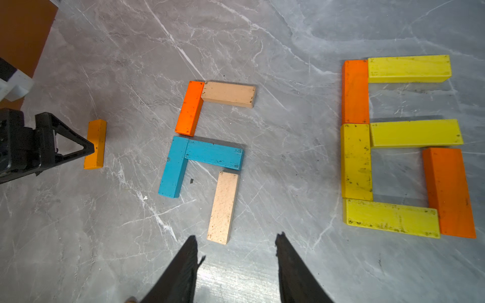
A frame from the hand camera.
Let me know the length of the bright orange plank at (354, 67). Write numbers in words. three inches
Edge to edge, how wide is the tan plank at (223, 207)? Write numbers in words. one inch
